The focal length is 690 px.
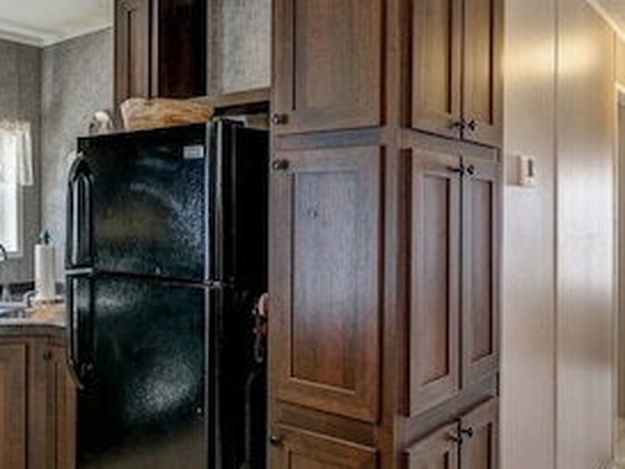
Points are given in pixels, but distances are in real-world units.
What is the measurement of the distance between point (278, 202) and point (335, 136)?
27cm

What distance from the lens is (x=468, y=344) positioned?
2.16m

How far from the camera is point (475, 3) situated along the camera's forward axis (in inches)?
84.9

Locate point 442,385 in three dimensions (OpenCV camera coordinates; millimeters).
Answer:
(362, 424, 1991)

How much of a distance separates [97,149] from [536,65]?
171cm

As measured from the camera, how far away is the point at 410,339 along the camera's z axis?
5.98ft

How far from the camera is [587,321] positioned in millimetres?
3425

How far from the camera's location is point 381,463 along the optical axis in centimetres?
181

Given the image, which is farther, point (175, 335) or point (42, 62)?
point (42, 62)

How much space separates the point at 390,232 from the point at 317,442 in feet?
2.05

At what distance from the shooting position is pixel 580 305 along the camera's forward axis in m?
3.30

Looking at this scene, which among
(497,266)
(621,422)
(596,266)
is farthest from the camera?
(621,422)

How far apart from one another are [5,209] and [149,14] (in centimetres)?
165

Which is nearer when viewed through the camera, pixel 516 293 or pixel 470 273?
pixel 470 273

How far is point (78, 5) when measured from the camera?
3394mm

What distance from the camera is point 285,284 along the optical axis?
196 centimetres

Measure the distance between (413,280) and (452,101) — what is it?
0.57 m

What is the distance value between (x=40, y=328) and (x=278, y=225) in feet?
4.96

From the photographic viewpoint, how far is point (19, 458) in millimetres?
2978

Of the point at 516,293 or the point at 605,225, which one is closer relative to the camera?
the point at 516,293

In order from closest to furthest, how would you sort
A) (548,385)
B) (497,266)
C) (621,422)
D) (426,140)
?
(426,140)
(497,266)
(548,385)
(621,422)

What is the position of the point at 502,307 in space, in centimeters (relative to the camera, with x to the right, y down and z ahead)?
(64, 25, 243)

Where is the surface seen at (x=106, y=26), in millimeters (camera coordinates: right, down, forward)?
(-1142, -1151, 3700)
